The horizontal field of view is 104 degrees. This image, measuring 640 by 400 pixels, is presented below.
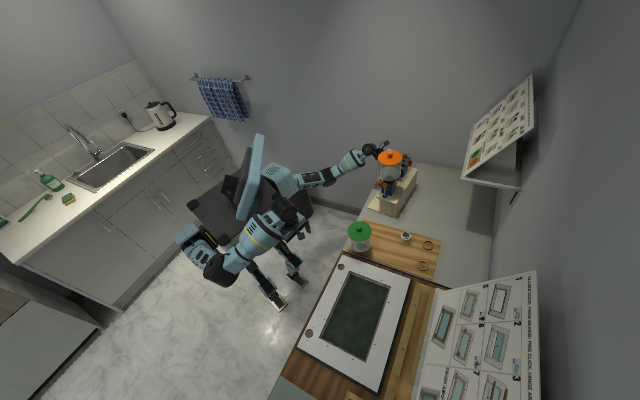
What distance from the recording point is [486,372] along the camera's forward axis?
0.50 m

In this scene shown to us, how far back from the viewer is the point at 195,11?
165.4cm

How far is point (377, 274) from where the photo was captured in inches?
46.63

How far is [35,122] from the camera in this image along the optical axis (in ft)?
6.02

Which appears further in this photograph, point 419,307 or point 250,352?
point 250,352

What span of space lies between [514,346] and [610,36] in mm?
777

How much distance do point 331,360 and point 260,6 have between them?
1827mm

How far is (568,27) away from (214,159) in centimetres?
261.8

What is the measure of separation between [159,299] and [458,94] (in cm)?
267.9

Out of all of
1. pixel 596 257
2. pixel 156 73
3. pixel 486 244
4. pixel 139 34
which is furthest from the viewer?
pixel 156 73

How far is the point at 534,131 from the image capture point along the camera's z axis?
104.2 cm

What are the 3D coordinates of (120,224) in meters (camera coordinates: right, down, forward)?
(-1.556, 0.191, 1.963)

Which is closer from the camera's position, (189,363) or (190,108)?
(189,363)

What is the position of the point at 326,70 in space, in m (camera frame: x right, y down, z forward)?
(0.039, -0.785, 1.526)

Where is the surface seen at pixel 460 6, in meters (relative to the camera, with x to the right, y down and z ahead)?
(0.585, -0.806, 1.048)

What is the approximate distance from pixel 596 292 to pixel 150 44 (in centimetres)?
288.1

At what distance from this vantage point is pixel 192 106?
2426 mm

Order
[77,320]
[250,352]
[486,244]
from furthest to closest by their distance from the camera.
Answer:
[77,320], [250,352], [486,244]

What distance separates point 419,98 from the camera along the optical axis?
1.39 metres

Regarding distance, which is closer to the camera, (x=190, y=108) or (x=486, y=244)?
(x=486, y=244)

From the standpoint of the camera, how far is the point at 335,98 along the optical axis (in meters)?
1.64

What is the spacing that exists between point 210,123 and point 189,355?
1981 millimetres

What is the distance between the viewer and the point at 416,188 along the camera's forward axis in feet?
5.03
